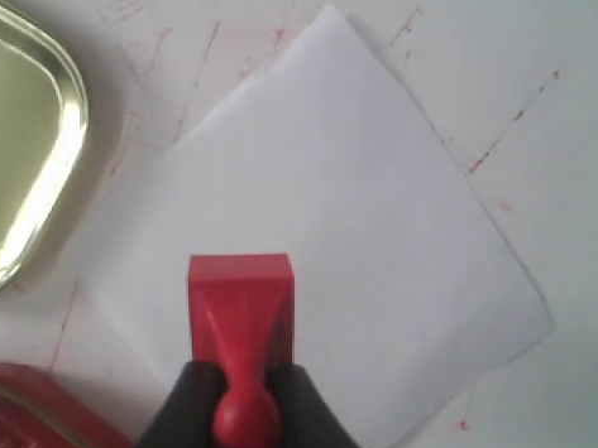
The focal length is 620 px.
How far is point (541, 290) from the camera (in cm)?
18.9
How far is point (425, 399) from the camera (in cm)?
19.2
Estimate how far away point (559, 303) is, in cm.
18.9
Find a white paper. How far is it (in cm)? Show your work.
Position in the image: (321, 165)
Edges: (194, 130), (429, 413)
Apparent size = √((429 − 194)² + (413 − 130)²) = 368 px
Real size ≈ 11.1 cm
Depth = focal length × real size ÷ apparent size = 620 × 11.1 ÷ 368 = 18.7 cm
